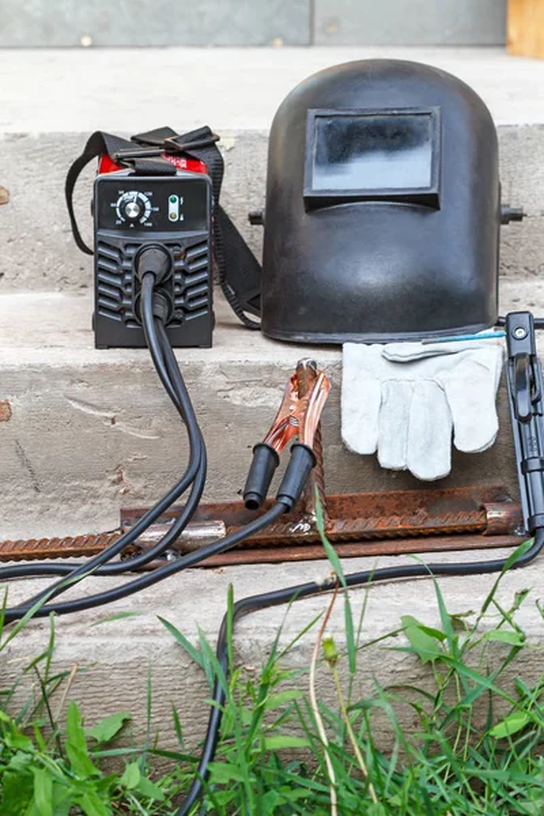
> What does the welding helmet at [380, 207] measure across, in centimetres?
24.0 centimetres
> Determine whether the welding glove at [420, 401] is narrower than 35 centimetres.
yes
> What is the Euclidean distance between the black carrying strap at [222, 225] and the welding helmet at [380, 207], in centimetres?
21.2 centimetres
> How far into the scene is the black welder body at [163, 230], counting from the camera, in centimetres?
169.9 centimetres
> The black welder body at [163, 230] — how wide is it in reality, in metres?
0.115 metres
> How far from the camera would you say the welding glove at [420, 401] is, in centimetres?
163.4 centimetres
